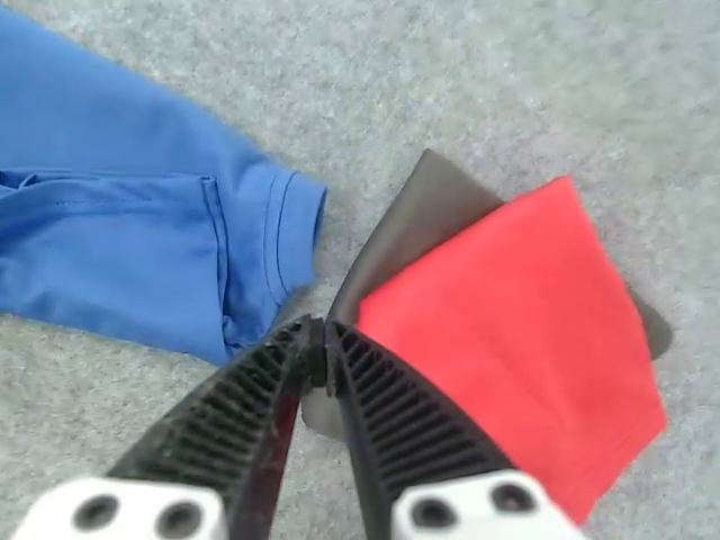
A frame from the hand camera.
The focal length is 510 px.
Prompt: What's the camera depth reading for the dark shirt at (410,208) (inches)? Return JSON.
Response: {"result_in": 10.4}

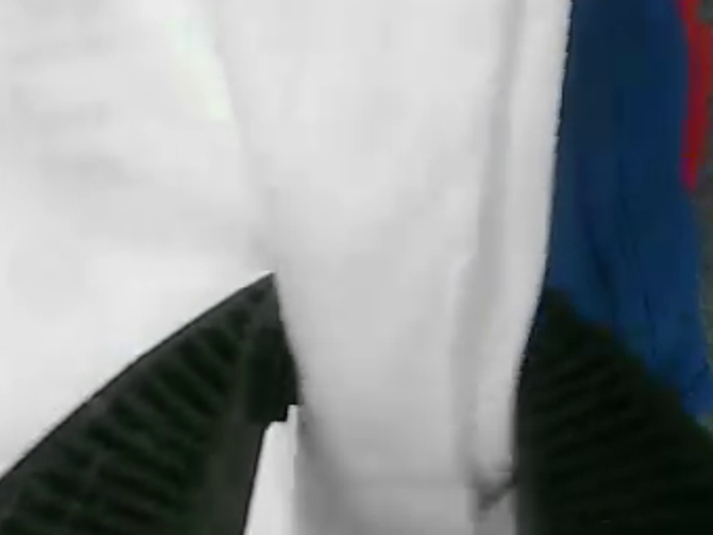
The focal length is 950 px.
Prompt: What's the camera depth reading for the blue shirt at (630,103) (inches)? Return JSON.
Response: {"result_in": 6.3}

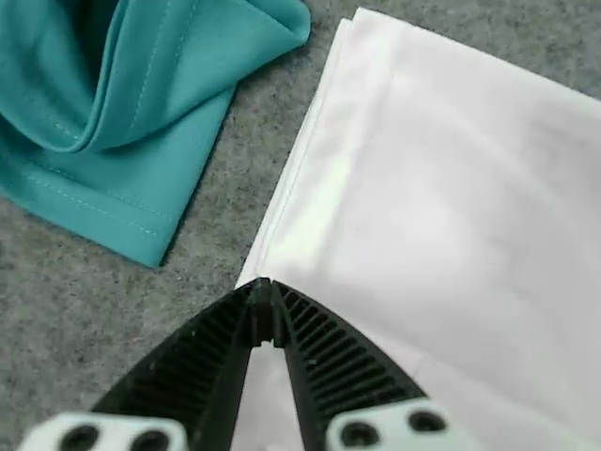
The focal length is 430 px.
Prompt: What's the camera depth reading for the teal shirt at (112,112) (inches)? Return JSON.
Response: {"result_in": 5.1}

